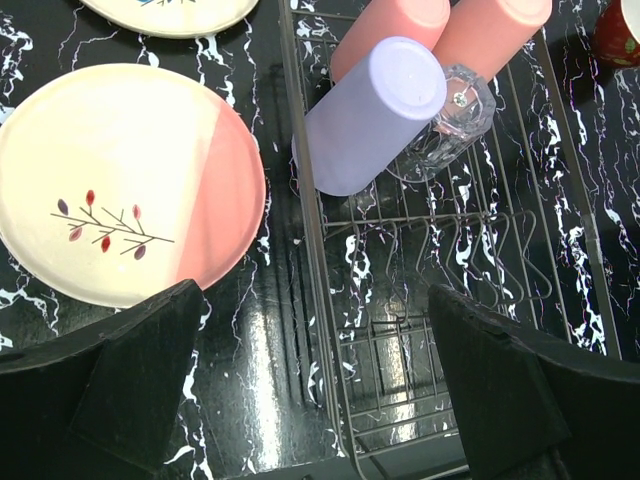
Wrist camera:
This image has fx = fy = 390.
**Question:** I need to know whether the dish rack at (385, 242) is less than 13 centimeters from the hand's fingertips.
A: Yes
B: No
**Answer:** B

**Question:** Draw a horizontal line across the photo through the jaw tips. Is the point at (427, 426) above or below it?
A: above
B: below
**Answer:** B

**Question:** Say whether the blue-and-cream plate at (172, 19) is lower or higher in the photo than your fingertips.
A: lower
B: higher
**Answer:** B

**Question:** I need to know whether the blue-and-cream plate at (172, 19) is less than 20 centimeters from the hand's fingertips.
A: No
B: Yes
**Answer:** A

